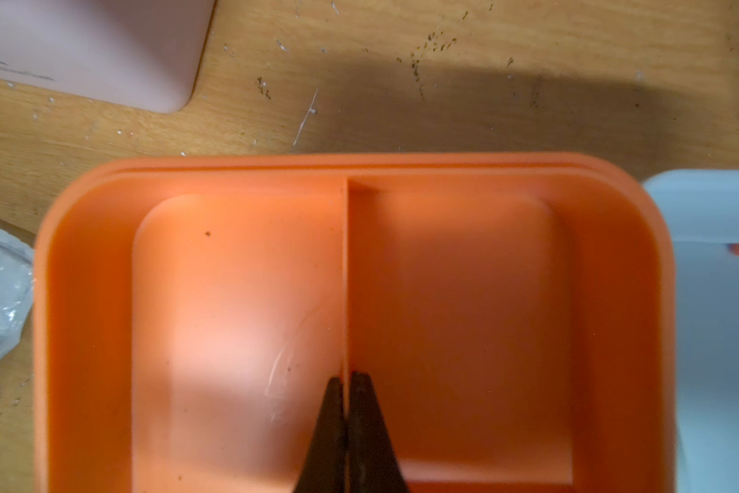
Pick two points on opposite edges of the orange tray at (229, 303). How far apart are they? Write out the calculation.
Real size ≈ 17.6 cm
Edges: (34, 323), (672, 323)
Apparent size = 672 - 34 = 638 px
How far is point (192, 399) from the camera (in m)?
0.11
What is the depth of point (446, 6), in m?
0.23
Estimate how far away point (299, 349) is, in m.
0.11
